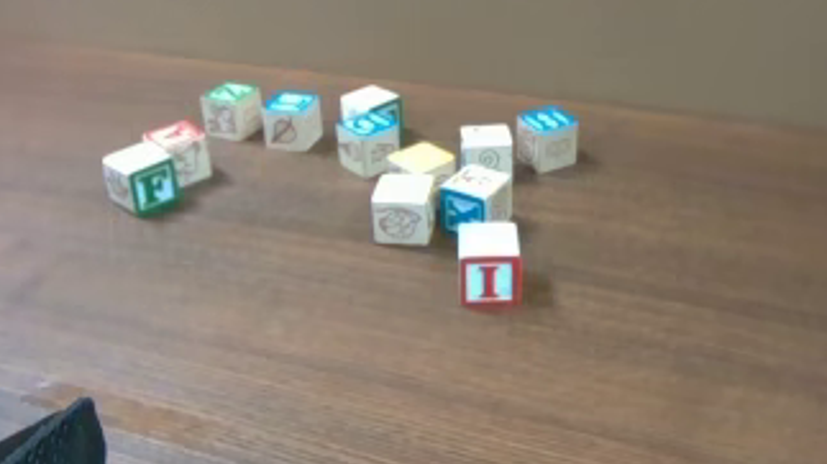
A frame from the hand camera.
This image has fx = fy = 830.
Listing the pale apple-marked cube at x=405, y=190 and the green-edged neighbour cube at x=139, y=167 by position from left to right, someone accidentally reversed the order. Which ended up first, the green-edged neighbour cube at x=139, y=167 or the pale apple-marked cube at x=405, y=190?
the pale apple-marked cube
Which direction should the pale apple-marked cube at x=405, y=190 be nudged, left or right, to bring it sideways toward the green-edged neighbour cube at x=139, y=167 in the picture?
left
